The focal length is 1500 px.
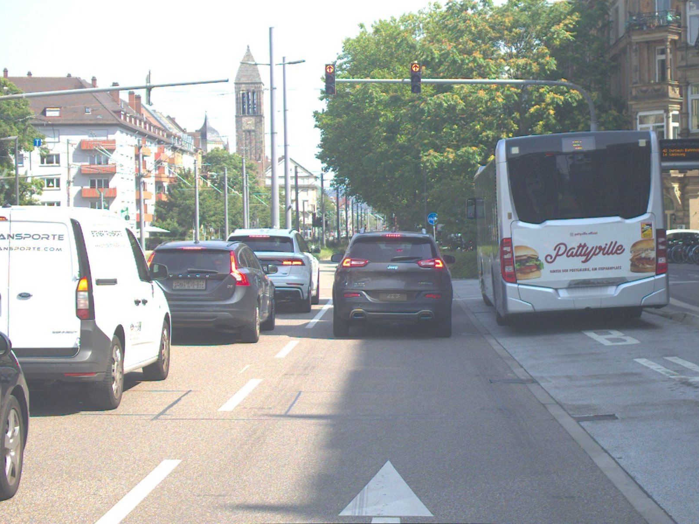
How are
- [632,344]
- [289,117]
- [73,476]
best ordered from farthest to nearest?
[289,117]
[632,344]
[73,476]

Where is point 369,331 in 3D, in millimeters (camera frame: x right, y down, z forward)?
(297, 1031, 22374)

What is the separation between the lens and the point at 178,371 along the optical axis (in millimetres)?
16291

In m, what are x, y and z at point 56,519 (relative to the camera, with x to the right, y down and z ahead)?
(-1.61, 1.41, 8.24)

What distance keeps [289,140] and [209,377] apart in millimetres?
45205

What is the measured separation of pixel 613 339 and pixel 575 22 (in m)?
59.4

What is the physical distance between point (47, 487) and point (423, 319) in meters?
13.6

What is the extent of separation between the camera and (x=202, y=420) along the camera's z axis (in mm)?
12600

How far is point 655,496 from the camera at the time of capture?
889 centimetres

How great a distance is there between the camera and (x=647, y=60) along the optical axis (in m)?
76.9

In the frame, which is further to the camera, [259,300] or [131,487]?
[259,300]

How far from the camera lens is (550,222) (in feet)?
73.2

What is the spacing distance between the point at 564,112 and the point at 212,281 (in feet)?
191

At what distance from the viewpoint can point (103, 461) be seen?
1033 centimetres

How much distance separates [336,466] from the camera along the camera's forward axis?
33.2 feet

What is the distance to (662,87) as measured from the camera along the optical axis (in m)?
76.4

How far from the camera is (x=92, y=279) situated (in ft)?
41.9

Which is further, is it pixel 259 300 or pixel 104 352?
pixel 259 300

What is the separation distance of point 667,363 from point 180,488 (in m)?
9.26

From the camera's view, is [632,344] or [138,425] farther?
[632,344]

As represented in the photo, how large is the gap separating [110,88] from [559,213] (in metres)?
20.1

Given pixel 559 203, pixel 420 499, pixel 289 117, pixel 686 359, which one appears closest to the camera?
pixel 420 499

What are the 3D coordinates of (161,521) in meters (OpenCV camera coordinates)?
(-1.03, 1.41, 8.19)
